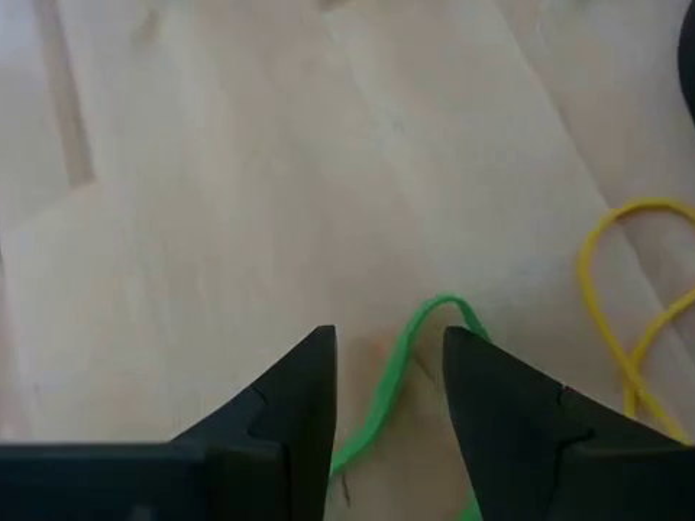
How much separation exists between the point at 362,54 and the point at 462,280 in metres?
0.07

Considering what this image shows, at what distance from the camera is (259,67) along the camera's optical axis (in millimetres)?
141

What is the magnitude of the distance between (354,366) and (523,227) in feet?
0.17

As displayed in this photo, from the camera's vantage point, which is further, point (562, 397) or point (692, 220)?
point (692, 220)

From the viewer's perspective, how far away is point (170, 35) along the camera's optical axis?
154 mm

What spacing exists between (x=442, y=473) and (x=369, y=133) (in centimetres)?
8.7

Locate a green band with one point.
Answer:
(400, 362)

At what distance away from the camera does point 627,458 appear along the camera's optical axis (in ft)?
0.15

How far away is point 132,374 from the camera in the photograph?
0.445 ft

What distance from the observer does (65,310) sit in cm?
14.7

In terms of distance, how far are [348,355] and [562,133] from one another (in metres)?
0.07

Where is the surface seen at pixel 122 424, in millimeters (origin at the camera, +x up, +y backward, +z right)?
(-47, -134, -65)

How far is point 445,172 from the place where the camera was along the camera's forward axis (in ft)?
0.39

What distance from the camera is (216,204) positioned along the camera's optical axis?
5.40 inches

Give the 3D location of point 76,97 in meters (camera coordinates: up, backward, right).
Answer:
(0.056, -0.161, -0.094)

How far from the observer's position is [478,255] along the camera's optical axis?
11.3 cm

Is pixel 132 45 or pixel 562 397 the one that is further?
pixel 132 45

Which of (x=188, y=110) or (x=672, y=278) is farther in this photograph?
(x=188, y=110)
